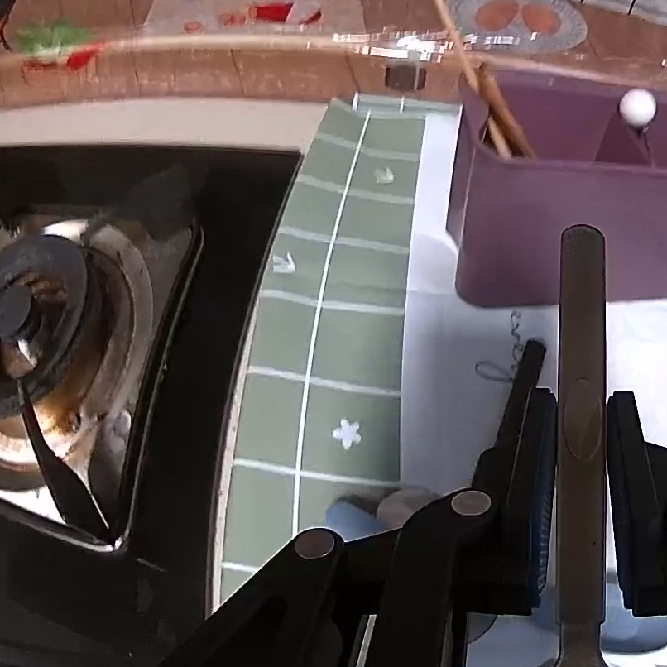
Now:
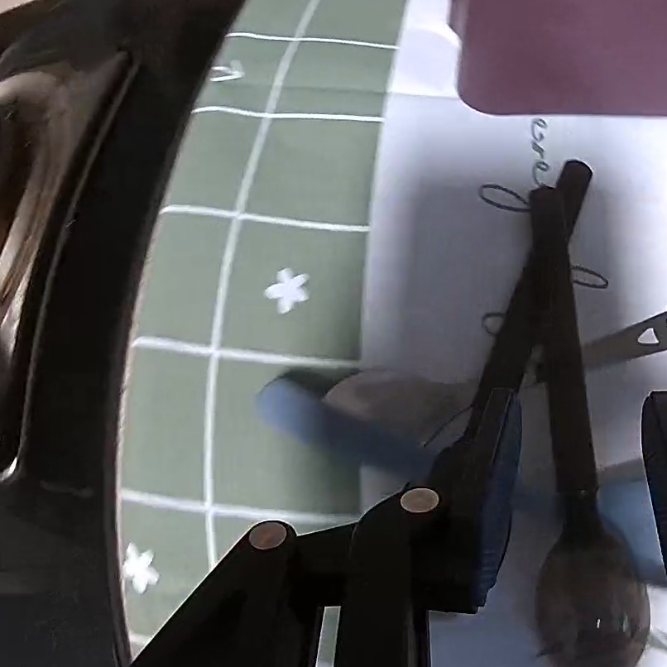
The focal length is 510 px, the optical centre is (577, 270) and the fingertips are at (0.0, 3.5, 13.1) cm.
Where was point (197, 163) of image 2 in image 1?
[268, 337]
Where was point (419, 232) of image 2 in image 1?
[436, 392]
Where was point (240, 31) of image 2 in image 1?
[287, 228]
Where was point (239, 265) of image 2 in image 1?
[310, 414]
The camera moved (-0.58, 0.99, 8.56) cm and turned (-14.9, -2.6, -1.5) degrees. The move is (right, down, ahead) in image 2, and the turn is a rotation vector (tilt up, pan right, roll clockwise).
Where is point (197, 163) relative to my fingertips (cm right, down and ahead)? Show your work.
Same point in image 1: (268, 337)
Lens distortion: too large to triangulate
Depth by eye ~ 14.8 cm
Right of the camera ~ -14.2 cm
Down from the camera ~ -4.0 cm
Offset = (right, down, depth) - fingertips = (-14.2, -4.0, 14.8) - (0.0, 3.5, 13.1) = (-14.2, -7.5, 1.7) cm
If I closed now, would that point be between the fingertips? no
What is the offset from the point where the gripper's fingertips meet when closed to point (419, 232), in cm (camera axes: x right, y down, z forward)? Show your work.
Same point in image 1: (436, 392)
Lens distortion: too large to triangulate
Depth by eye ~ 17.1 cm
Right of the camera ~ -5.5 cm
Down from the camera ~ -1.3 cm
Offset = (right, down, depth) - fingertips = (-5.5, -1.3, 17.1) - (0.0, 3.5, 13.1) = (-5.5, -4.8, 4.0) cm
If I closed now, would that point be between the fingertips? no
